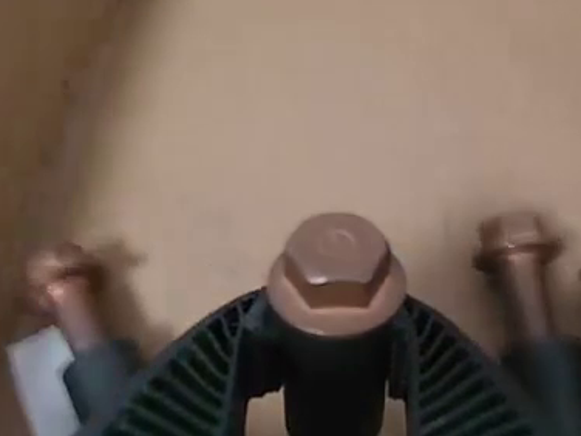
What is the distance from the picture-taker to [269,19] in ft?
0.704

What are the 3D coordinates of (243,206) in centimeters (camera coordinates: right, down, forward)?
(-1.2, -0.3, 18.9)

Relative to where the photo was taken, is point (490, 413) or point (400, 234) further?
point (400, 234)

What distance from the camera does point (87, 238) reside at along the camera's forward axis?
19.3 cm

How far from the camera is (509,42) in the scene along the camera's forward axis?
0.196 metres

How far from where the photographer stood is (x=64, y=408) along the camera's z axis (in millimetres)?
172

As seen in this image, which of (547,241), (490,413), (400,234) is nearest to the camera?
(490,413)

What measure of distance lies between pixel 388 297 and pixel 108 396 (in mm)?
73

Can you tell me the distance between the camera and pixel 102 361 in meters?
0.158

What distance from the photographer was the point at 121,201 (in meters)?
0.196

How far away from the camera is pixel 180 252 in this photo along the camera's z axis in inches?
7.32

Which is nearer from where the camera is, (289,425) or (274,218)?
(289,425)

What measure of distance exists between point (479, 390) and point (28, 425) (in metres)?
0.116

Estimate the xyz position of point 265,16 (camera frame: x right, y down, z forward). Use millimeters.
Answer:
(-8, -62, 215)

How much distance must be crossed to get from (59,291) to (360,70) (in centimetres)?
9.9

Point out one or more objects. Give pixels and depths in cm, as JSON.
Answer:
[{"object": "cardboard box", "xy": [407, 85], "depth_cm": 19.6}]

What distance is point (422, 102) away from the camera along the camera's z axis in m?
0.193
